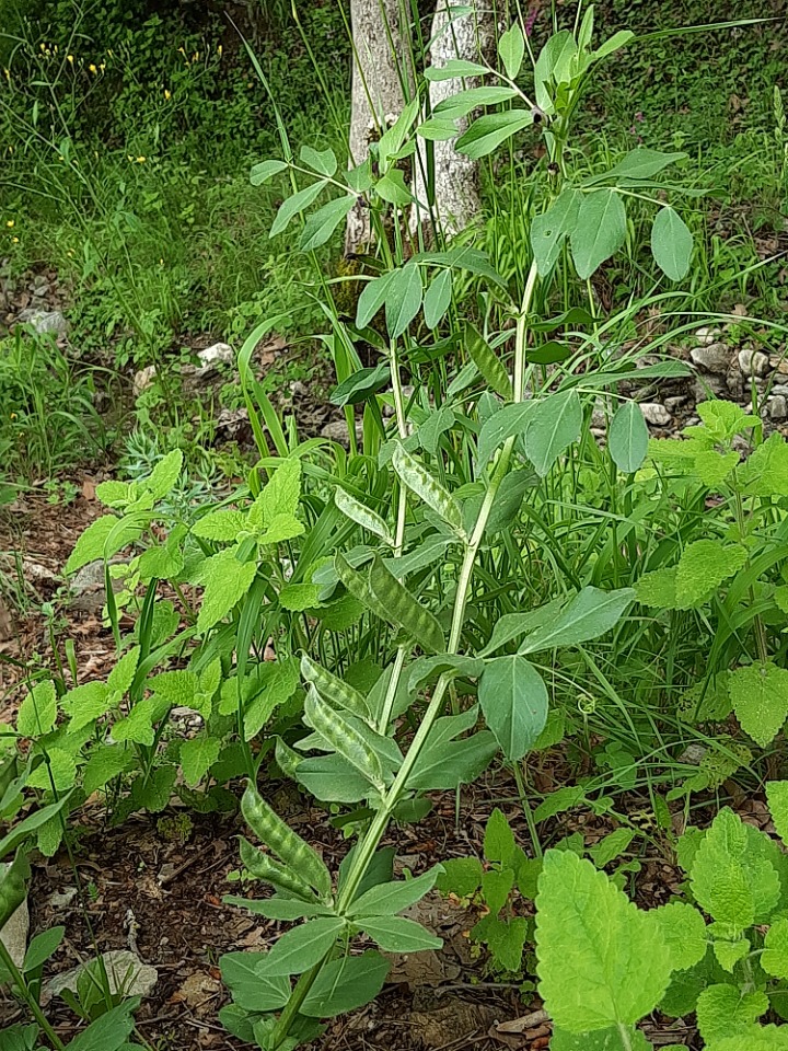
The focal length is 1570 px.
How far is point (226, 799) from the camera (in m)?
1.143
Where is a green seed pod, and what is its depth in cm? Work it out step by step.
Location: (285, 841)
Edges: (243, 794), (329, 896)
Size in the image = √((329 - 243)² + (896 - 794)²) = 133 px
True size ≈ 6.7 cm
Distance = focal length × true size / size in the image = 1570 × 6.7 / 133 = 79.1 cm
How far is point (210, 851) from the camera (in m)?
1.110
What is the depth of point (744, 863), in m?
0.778
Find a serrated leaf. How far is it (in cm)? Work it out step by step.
Location: (593, 949)
Edges: (556, 851), (624, 1024)
Size in the image = √((624 - 556)² + (1024 - 851)²) = 186 px
True size ≈ 8.0 cm
Distance = focal length × true size / size in the image = 1570 × 8.0 / 186 = 67.5 cm
